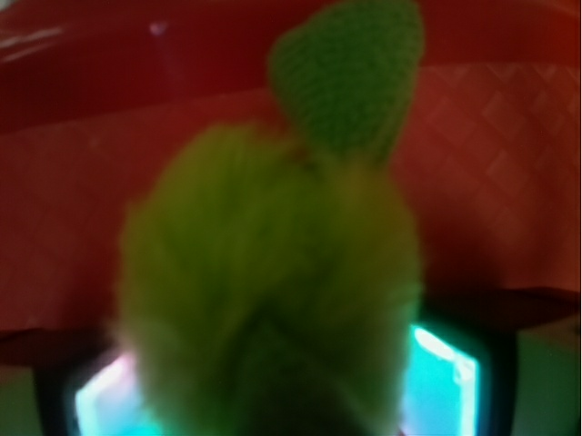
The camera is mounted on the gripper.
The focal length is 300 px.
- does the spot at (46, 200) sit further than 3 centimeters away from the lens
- Yes.
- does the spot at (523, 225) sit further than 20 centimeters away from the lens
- No.
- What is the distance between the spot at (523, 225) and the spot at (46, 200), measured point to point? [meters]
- About 0.114 meters.
